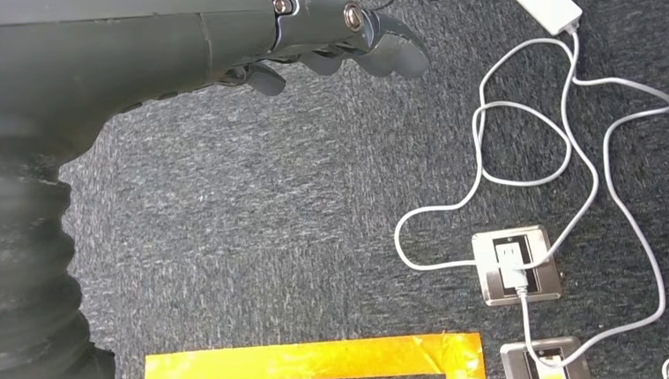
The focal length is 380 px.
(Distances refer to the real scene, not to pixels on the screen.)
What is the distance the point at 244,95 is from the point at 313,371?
50.7cm

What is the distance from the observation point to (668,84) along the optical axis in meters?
0.57

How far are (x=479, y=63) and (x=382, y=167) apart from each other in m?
0.24

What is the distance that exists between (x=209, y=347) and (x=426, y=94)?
0.56 meters

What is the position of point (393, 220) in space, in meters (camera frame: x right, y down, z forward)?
(0.095, 0.050, 0.611)

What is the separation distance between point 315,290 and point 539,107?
45.9cm

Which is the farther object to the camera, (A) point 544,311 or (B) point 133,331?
(B) point 133,331

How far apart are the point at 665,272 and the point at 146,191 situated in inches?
33.40

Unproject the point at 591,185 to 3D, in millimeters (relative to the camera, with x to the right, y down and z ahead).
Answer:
(378, -6, 556)

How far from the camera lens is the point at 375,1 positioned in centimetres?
71.6

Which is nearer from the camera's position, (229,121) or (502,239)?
(502,239)

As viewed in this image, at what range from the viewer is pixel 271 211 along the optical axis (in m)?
0.66

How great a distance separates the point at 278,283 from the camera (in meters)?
0.63

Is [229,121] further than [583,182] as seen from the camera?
Yes

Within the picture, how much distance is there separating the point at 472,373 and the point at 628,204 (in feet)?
1.08

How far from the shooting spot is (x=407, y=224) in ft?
1.98

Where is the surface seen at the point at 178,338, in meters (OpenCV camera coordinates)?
(-0.268, 0.256, 0.647)

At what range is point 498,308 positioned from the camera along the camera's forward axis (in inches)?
21.59

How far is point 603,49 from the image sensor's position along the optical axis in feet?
1.96

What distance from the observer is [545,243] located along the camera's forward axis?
55.0 cm

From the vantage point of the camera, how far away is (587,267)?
533 mm
